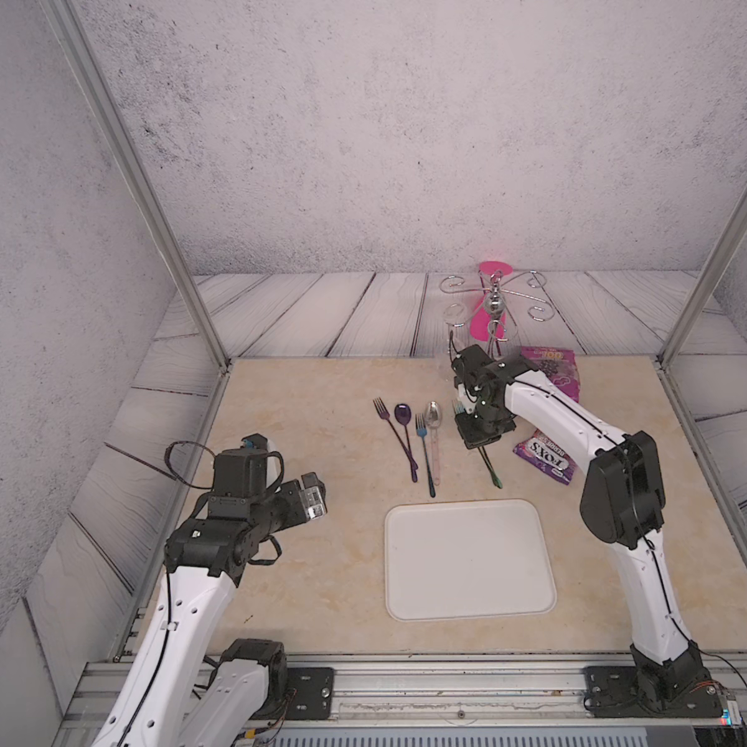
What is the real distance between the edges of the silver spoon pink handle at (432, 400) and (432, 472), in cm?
17.0
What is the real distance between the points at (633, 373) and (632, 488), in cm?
70.3
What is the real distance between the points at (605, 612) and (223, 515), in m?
0.67
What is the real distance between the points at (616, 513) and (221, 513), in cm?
47.8
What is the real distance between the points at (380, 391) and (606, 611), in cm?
67.4
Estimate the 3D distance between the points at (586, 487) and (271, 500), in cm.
43.5
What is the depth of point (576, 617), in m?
0.82
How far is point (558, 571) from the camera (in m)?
0.88
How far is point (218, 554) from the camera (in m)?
0.50
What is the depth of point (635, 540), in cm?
59.3
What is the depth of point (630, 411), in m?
1.12
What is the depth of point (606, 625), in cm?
81.5
